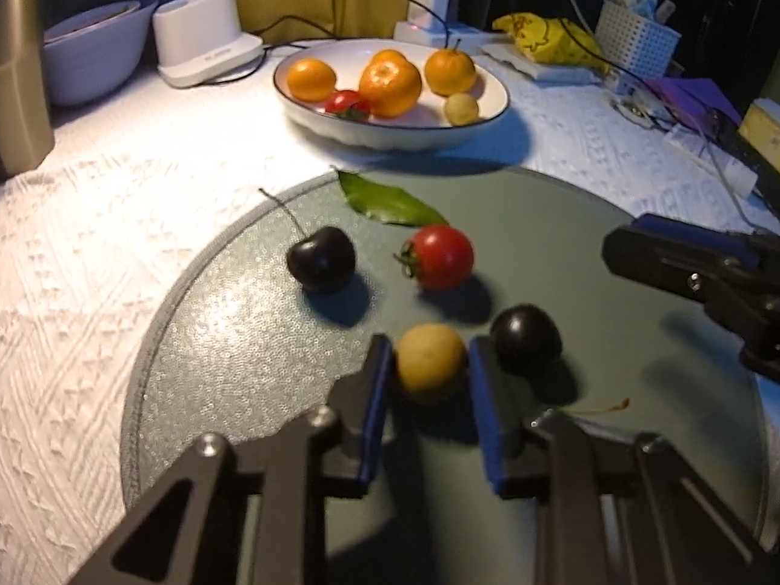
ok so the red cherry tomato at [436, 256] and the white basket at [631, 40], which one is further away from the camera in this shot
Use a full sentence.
From the camera's viewpoint, the farther of the red cherry tomato at [436, 256] and the white basket at [631, 40] is the white basket.

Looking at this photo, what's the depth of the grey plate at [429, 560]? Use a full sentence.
Relative to the camera, the grey plate at [429, 560] sits at a depth of 8.8 cm.

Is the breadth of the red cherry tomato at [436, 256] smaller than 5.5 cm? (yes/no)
Yes.

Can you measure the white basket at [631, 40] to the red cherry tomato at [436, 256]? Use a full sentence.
The white basket at [631, 40] and the red cherry tomato at [436, 256] sit about 47.7 cm from each other.

